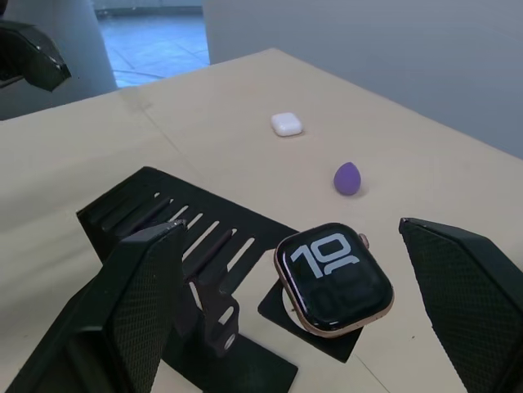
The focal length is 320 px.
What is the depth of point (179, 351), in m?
0.269
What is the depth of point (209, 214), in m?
0.169
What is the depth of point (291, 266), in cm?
11.6
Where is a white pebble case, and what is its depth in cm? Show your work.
Location: (286, 124)
Opposite edges: (271, 124), (301, 124)
Size in pixels = 301 − 271 = 30 px
True size ≈ 5.2 cm
Distance = focal length × true size / size in pixels = 320 × 5.2 / 30 = 55.5 cm
